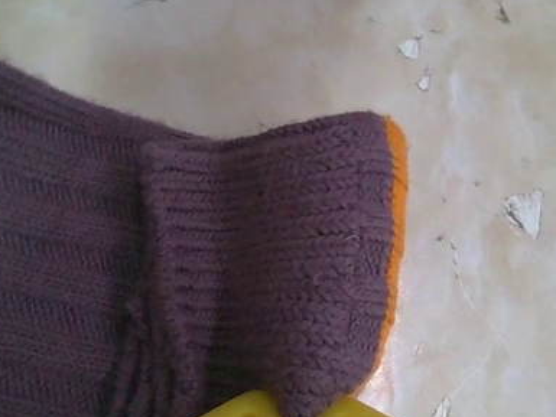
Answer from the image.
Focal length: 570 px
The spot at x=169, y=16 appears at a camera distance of 14.3cm.
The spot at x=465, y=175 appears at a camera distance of 15.5cm.
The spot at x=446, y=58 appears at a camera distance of 17.0cm.
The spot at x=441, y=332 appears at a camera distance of 13.5cm.
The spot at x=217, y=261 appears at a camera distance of 10.4cm.
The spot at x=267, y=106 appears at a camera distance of 14.3cm.
